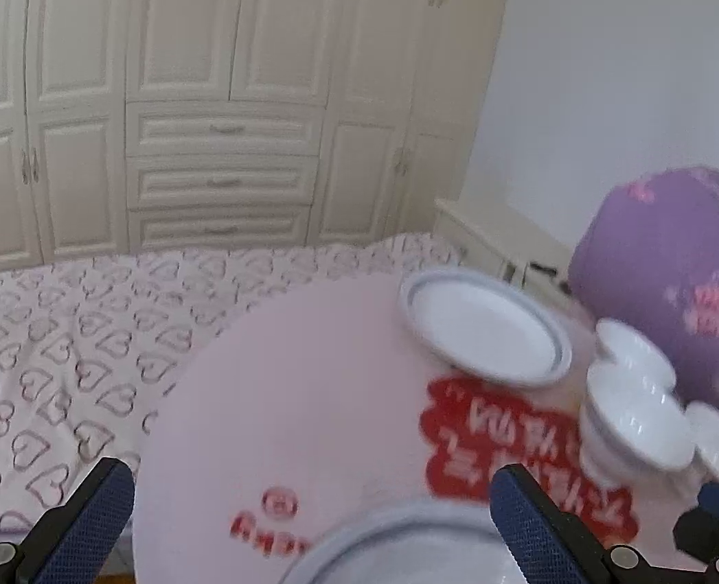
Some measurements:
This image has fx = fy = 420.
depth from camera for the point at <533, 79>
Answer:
1715 mm.
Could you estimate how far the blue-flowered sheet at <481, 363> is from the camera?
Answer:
Can't see any blue-flowered sheet.
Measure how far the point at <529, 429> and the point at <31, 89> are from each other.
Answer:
1775 mm.
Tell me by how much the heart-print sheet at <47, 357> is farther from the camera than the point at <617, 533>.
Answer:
542 mm.
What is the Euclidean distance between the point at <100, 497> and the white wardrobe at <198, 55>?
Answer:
1662 mm.
